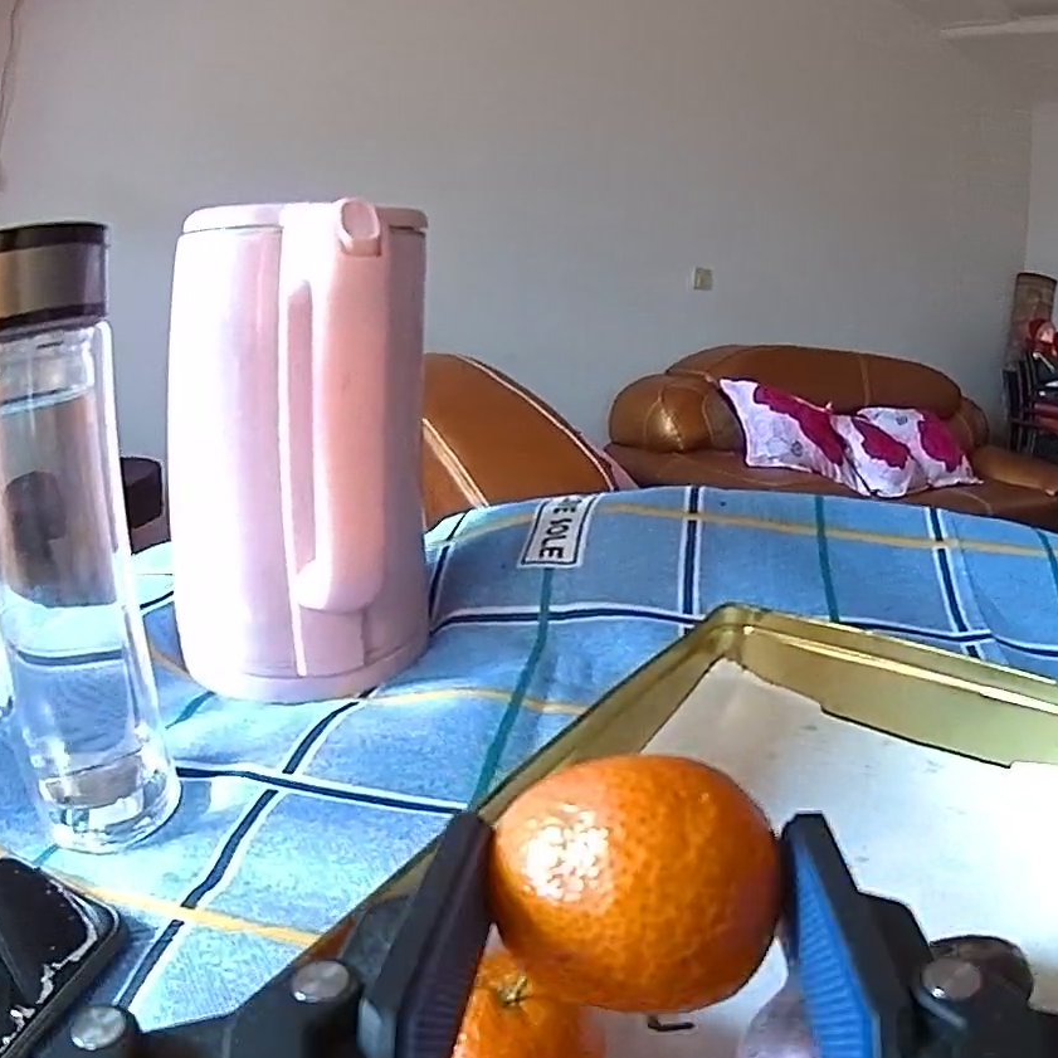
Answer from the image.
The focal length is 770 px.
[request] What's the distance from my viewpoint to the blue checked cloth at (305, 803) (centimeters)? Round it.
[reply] 26
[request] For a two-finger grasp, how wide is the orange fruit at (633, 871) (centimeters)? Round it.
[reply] 4
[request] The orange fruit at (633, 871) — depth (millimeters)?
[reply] 99
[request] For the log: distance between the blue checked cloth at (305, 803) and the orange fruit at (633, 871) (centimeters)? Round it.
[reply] 21
